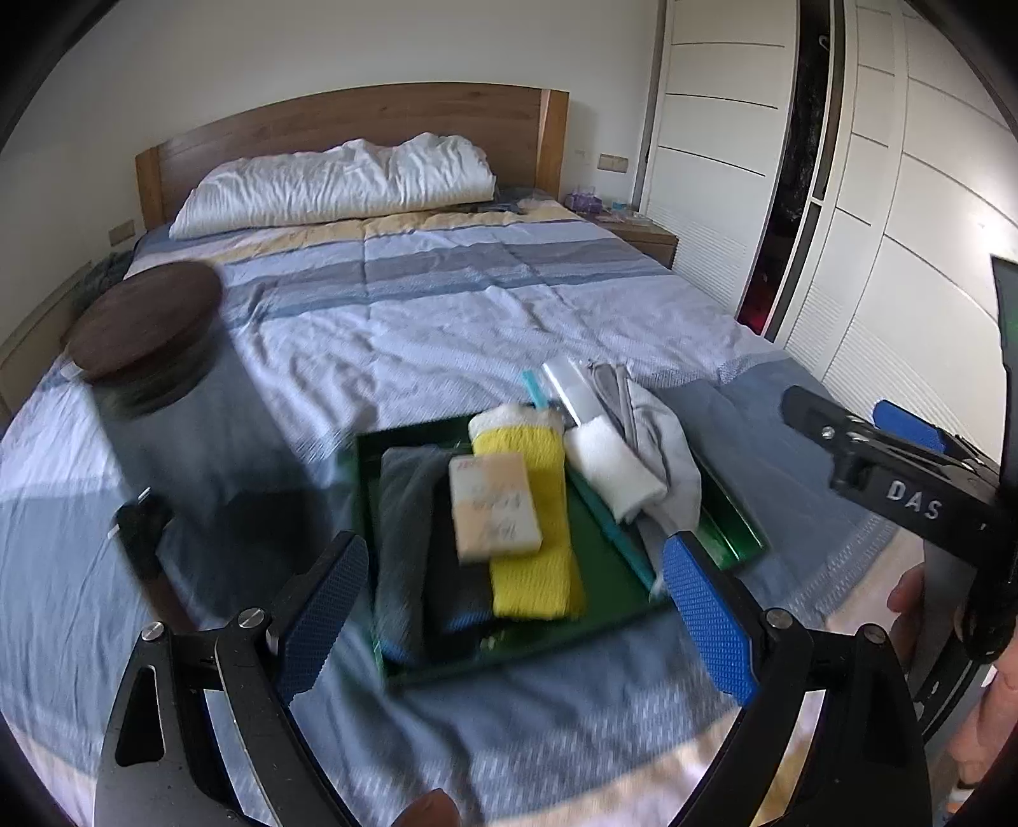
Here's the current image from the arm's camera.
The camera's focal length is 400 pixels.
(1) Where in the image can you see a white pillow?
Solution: (331, 185)
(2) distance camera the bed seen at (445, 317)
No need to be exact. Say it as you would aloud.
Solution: five hundred seventy-one millimetres
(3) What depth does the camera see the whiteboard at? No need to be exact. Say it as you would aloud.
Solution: no whiteboard in view
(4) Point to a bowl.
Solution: bowl not visible
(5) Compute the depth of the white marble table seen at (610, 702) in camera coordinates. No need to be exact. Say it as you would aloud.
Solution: can't see any white marble table
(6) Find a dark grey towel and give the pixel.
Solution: (407, 528)
